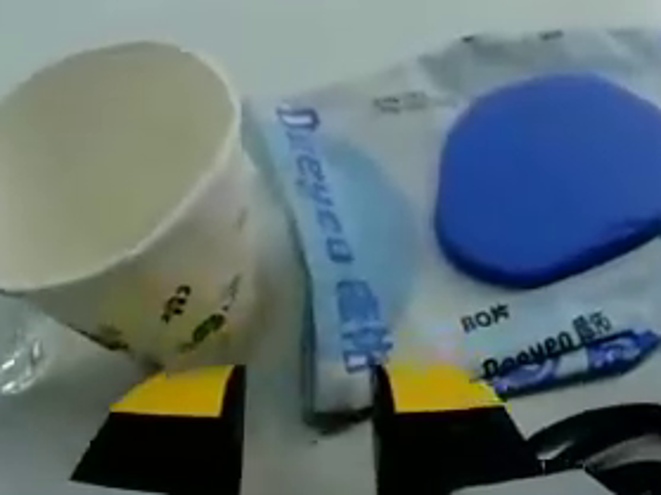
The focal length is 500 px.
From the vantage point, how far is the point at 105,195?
0.398ft

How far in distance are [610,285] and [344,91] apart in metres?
0.115

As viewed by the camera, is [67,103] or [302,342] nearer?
[67,103]

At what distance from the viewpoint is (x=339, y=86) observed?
179 mm

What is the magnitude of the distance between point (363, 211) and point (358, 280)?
2.4cm

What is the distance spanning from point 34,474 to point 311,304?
0.111m

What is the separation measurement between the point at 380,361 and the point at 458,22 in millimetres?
169

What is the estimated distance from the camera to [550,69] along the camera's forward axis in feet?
0.589

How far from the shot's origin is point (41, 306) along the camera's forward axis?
0.087m

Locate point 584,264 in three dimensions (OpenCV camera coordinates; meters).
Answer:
(0.080, 0.008, 0.146)

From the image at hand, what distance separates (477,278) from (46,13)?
0.327 metres

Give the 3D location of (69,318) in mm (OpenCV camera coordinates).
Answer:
(-53, 17, 94)

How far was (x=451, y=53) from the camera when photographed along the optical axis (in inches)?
7.22

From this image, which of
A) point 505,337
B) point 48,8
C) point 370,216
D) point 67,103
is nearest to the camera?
point 67,103

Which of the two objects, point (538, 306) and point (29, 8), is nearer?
point (538, 306)

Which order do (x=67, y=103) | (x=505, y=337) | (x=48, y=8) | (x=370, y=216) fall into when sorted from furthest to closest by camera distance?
(x=48, y=8)
(x=370, y=216)
(x=505, y=337)
(x=67, y=103)

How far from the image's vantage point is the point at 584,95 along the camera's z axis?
171 millimetres

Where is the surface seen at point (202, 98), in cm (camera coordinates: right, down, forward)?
(-2.7, -3.2, 10.2)

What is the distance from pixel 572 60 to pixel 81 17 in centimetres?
28.7

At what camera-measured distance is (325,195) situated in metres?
0.158

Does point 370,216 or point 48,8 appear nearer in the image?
point 370,216

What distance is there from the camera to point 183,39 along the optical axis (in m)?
0.241

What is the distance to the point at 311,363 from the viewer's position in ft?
0.450
